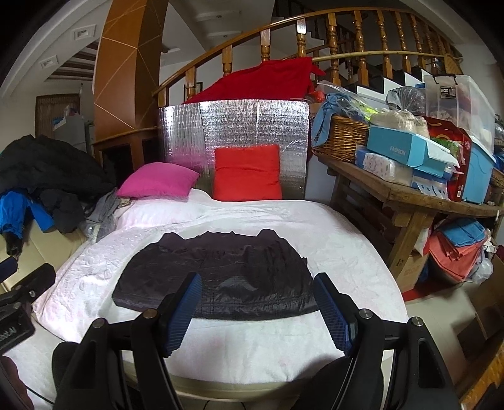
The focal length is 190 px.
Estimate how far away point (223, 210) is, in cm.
90.1
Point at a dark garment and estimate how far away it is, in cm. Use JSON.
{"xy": [254, 278], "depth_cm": 43.8}
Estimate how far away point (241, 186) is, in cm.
107.6
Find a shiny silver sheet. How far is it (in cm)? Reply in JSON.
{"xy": [197, 128], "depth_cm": 111.6}
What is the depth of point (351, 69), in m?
1.928
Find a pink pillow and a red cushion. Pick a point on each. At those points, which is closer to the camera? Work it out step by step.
Pink pillow: pixel (156, 178), depth ≈ 83.8 cm
Red cushion: pixel (247, 174), depth ≈ 110.3 cm
Depths: 83.8 < 110.3
Closer to the camera: pink pillow
